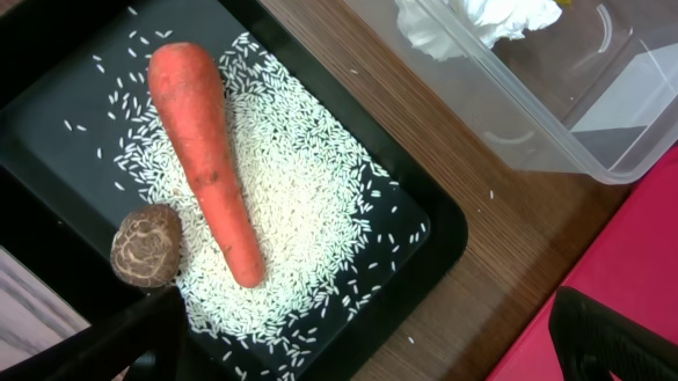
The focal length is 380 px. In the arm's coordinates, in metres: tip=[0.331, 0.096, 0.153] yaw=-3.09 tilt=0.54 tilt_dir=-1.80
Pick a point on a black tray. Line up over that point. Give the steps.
Black tray: pixel (55, 27)
Where the gripper would land: (331, 237)
Offset right in the picture ≈ -0.164 m
Offset up in the picture ≈ 0.126 m
Picture right, in the arm's axes = (cos(yaw), sin(yaw)) = (cos(-3.09), sin(-3.09)) = (-0.999, -0.052)
Picture up, in the arm's axes = (-sin(yaw), cos(yaw)) = (0.052, -0.999)
Move = offset right × picture right + offset up × picture up = -0.164 × (-0.999, -0.052) + 0.126 × (0.052, -0.999) = (0.170, -0.117) m
Target = tip + move = (0.331, 0.096) + (0.170, -0.117) = (0.501, -0.021) m
Length of the move = √(0.170² + (-0.117)²) = 0.206 m
Lined up before the move (within 0.02 m)? 0.206 ≥ 0.02, so no
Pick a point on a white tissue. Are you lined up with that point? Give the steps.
White tissue: pixel (495, 14)
Where the gripper would land: (331, 237)
Offset right in the picture ≈ 0.100 m
Offset up in the picture ≈ 0.145 m
Picture right, in the arm's axes = (cos(yaw), sin(yaw)) = (cos(-3.09), sin(-3.09)) = (-0.999, -0.052)
Picture up, in the arm's axes = (-sin(yaw), cos(yaw)) = (0.052, -0.999)
Move = offset right × picture right + offset up × picture up = 0.100 × (-0.999, -0.052) + 0.145 × (0.052, -0.999) = (-0.092, -0.150) m
Target = tip + move = (0.331, 0.096) + (-0.092, -0.150) = (0.239, -0.054) m
Length of the move = √((-0.092)² + (-0.150)²) = 0.176 m
Lined up (within 0.02 m)? 0.176 ≥ 0.02, so no
